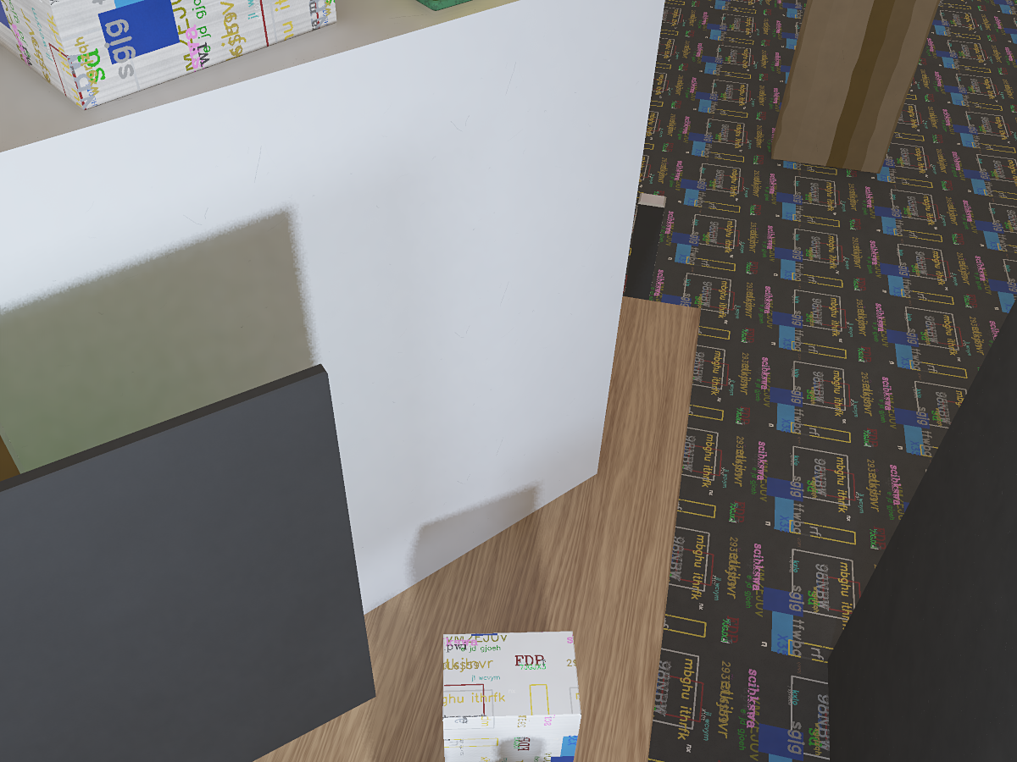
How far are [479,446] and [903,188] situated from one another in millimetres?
2440

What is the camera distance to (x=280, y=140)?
532 mm

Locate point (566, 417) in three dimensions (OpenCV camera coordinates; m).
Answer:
(0.056, 0.036, 0.911)

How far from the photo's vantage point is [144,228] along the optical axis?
0.51 m

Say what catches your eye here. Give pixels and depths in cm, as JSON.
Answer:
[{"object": "box", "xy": [510, 697], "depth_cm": 65.8}]

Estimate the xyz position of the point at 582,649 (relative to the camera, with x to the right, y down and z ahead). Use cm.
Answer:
(6.8, 24.8, 87.0)

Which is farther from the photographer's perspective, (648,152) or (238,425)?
(648,152)

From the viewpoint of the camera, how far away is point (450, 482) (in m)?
0.85

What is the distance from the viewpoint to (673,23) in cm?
364.9

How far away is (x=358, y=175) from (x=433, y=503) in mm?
360

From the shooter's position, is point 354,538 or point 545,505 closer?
point 354,538

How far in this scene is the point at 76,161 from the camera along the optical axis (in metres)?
0.47

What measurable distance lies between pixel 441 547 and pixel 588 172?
0.39 metres

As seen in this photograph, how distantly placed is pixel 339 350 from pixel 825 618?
4.643ft

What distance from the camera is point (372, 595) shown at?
87.9 cm

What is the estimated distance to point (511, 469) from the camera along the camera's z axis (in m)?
0.90

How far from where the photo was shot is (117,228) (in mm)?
502

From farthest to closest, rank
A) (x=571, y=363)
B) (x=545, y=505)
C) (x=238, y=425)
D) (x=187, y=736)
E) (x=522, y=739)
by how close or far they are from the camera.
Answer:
1. (x=545, y=505)
2. (x=571, y=363)
3. (x=522, y=739)
4. (x=187, y=736)
5. (x=238, y=425)
